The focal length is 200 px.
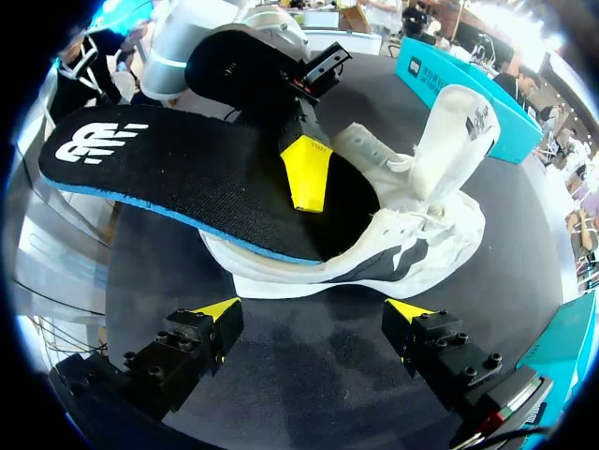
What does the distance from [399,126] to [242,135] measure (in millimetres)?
315

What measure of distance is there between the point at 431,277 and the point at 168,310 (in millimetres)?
288

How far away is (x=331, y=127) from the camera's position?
0.287m

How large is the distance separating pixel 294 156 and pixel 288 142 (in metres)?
0.010

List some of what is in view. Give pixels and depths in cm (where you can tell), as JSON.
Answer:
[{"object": "shoe", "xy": [411, 244]}, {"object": "tongue", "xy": [449, 132]}, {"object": "insole", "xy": [178, 174], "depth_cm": 6.1}]

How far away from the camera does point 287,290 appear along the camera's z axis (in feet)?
0.565

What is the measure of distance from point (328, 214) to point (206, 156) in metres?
0.076

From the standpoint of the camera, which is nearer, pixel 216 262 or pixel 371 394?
pixel 371 394

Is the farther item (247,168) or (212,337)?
(247,168)

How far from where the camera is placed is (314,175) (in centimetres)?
10.5

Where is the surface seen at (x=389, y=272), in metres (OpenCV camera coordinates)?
(0.057, 0.031, 0.137)

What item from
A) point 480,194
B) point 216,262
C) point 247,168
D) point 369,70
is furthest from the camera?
point 369,70

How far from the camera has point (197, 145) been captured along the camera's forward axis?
0.229 ft

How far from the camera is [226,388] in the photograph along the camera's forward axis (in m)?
0.141

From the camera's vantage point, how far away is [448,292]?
183mm

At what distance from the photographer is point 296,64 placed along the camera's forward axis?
0.357 feet

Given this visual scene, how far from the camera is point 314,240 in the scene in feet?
0.342

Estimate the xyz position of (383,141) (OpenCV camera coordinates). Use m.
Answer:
(0.112, -0.142, 0.276)
